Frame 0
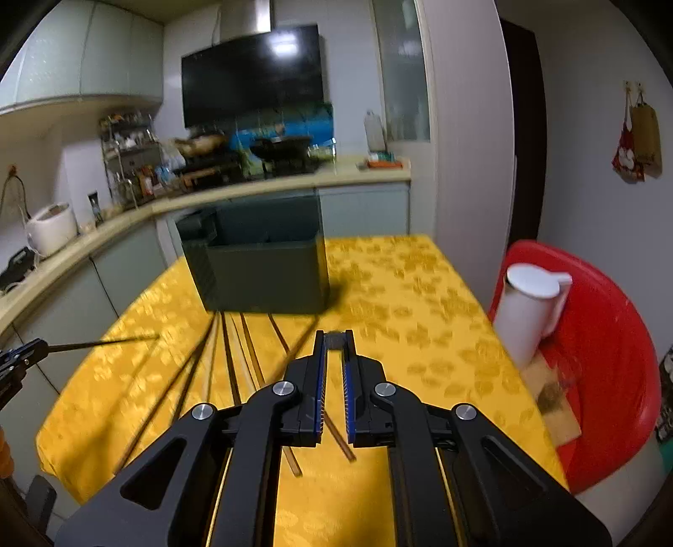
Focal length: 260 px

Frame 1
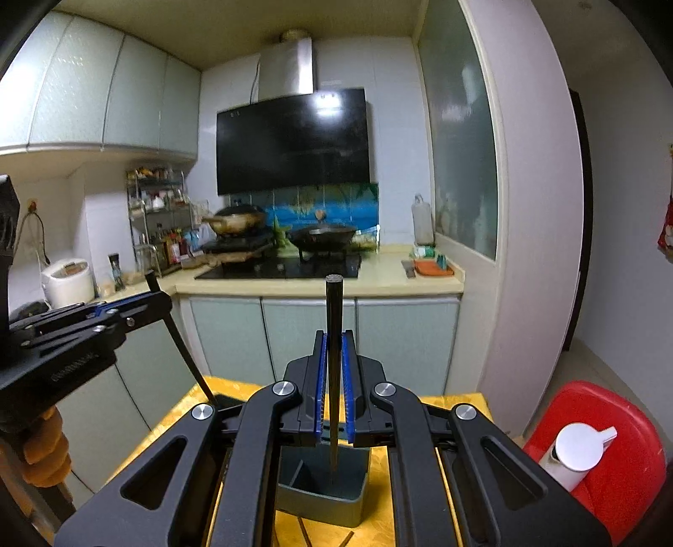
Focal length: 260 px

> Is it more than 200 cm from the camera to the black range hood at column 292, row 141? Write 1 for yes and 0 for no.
0
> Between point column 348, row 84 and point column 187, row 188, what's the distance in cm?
119.3 cm.
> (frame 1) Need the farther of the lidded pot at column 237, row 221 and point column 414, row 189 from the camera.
Point column 414, row 189.
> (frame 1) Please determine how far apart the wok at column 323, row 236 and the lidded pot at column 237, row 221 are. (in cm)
41.1 cm.
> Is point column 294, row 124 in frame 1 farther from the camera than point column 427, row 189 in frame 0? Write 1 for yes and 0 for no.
1
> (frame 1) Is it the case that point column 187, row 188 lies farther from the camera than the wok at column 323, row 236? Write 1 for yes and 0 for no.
1
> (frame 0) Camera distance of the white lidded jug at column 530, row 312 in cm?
41.0 cm.
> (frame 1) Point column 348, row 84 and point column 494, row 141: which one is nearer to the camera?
Point column 494, row 141.
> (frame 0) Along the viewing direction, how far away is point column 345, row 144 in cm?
139.5 cm.
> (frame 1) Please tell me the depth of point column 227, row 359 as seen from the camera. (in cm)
107.8 cm.
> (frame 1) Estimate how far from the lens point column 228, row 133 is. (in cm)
119.9 cm.
